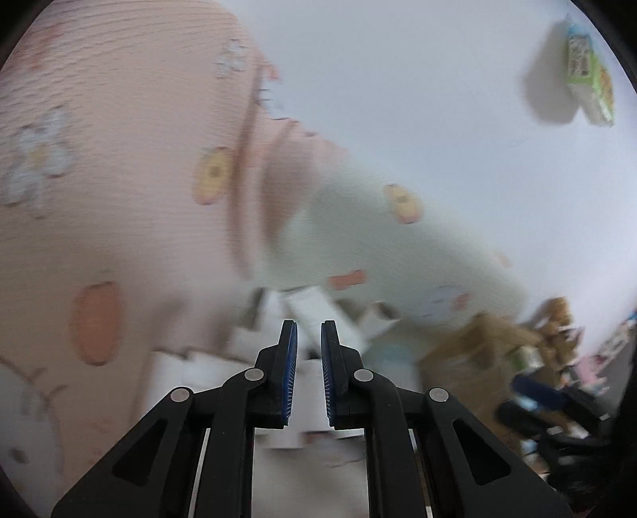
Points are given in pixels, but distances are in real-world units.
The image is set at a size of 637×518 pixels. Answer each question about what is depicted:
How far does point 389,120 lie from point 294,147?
0.188m

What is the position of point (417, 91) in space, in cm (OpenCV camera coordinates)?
(17.1, -28.2, 30.0)

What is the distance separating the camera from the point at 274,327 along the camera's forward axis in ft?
1.038

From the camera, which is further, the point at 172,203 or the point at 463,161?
the point at 463,161

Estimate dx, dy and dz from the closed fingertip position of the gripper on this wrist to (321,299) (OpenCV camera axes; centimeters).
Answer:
(1.2, 1.9, 24.3)

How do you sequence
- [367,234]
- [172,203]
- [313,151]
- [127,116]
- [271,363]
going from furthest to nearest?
[367,234]
[313,151]
[172,203]
[127,116]
[271,363]

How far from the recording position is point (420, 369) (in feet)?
1.044

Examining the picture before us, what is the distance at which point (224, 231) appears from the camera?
307mm

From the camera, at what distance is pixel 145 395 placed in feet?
0.560

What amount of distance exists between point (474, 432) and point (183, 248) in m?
0.281

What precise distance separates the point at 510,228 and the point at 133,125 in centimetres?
66.9

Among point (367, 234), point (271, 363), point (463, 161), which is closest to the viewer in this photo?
point (271, 363)

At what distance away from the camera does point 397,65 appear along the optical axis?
27.7 cm

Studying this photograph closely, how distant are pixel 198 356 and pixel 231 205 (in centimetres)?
19.0

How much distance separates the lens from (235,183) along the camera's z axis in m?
0.283

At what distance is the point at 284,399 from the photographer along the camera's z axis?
7.0cm

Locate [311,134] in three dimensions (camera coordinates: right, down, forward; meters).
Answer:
(-0.002, -0.173, 0.294)

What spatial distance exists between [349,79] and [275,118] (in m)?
0.155

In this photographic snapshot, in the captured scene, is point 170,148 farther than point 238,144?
No

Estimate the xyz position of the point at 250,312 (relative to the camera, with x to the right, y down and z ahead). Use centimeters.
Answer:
(-9.5, 7.3, 35.2)

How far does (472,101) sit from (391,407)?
0.475 meters

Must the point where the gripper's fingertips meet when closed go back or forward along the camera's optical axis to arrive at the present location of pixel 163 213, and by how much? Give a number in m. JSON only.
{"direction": "forward", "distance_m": 0.070}

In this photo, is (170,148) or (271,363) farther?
(170,148)

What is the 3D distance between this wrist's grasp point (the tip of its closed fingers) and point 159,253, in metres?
0.174

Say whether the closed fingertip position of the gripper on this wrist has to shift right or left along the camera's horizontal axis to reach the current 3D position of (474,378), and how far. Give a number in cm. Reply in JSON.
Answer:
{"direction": "right", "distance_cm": 19.4}

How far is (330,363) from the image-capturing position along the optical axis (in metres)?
0.091

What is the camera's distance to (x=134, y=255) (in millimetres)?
169
